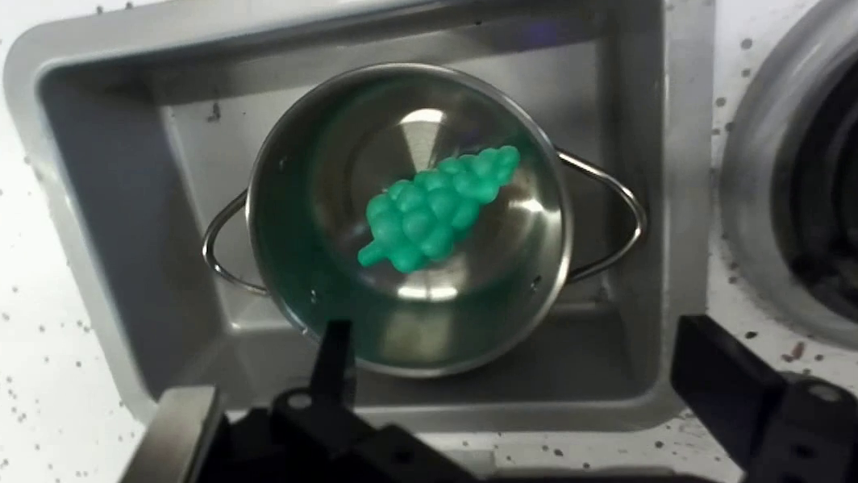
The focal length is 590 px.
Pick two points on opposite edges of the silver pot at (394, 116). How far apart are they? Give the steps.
True size ≈ 12.7 cm
Edge pixels: (275, 126), (548, 310)
Size in the image = √((548 − 275)² + (310 − 126)²) = 329 px
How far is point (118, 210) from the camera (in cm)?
26.5
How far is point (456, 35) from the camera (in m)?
0.243
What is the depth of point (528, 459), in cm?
26.0
